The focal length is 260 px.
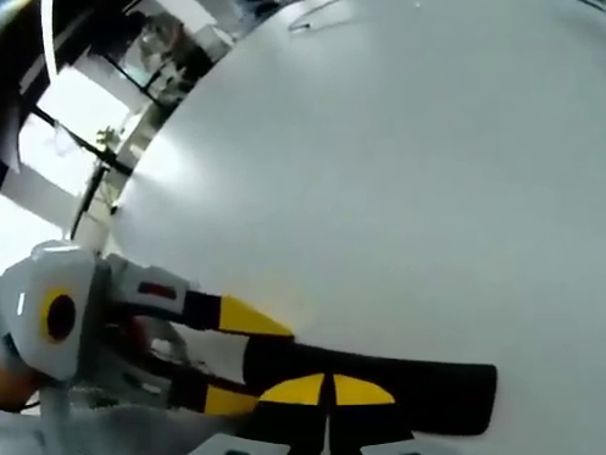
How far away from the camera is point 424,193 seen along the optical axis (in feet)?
0.505

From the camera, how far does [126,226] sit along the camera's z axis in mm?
485

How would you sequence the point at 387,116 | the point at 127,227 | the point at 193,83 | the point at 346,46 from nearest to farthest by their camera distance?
the point at 387,116, the point at 346,46, the point at 127,227, the point at 193,83

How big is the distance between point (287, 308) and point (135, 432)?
0.758 ft

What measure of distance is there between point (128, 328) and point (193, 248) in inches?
5.51

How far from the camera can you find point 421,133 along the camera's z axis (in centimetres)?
17.6

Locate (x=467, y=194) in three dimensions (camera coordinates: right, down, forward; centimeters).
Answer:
(10.2, -2.3, 13.7)

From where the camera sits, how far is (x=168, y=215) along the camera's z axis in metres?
0.350

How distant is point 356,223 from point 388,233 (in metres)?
0.024

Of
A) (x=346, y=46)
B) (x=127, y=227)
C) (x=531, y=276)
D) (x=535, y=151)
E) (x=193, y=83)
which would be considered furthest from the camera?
(x=193, y=83)

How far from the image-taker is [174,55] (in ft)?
6.071

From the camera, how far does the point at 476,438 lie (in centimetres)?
7.4

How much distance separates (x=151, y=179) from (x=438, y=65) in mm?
559

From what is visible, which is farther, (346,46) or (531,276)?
(346,46)

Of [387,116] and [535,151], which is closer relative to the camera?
[535,151]

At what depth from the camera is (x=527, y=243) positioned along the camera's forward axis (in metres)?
0.104

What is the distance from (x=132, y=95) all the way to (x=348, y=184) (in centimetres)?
317.8

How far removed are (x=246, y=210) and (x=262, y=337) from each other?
0.424 ft

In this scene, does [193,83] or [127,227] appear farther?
[193,83]

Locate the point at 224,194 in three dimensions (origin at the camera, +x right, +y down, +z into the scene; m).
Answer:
(-0.088, -0.038, 0.280)

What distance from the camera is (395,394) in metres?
0.100

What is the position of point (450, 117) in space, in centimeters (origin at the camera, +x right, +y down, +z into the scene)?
(11.4, -9.1, 16.8)

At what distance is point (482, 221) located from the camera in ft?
0.410
